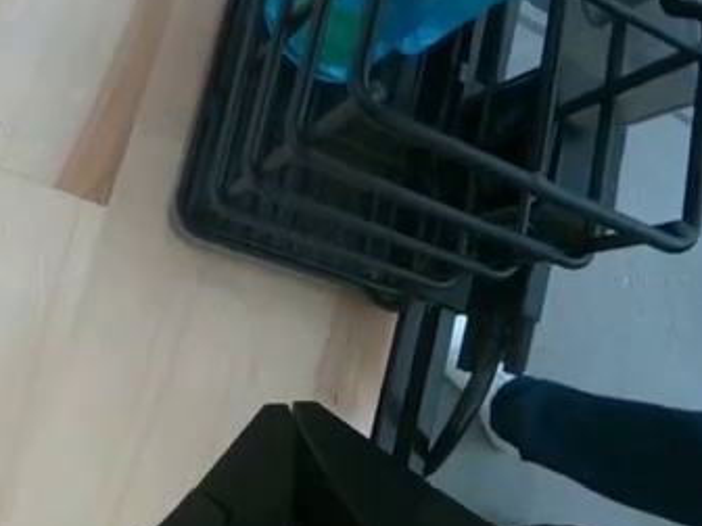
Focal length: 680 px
(1) How far back from the lens is the point at (383,3)? A rough figure will do.
Solution: 4 inches
(2) How far back from the lens is the point at (274,303)? A rough figure will do.
Solution: 8 inches
(3) How far back from the lens is the point at (423,433)? A rough figure will do.
Solution: 9 inches
(4) How far back from the lens is the point at (141,497)? A rough figure will do.
Solution: 7 inches
